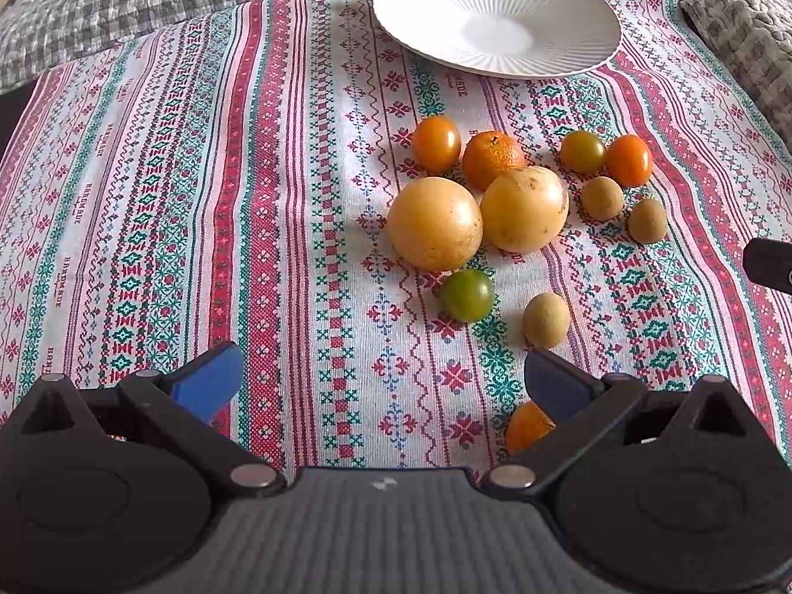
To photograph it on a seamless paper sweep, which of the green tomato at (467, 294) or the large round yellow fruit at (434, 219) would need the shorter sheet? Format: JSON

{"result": "the green tomato"}

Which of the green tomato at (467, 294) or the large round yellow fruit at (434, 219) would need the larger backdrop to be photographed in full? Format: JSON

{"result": "the large round yellow fruit"}

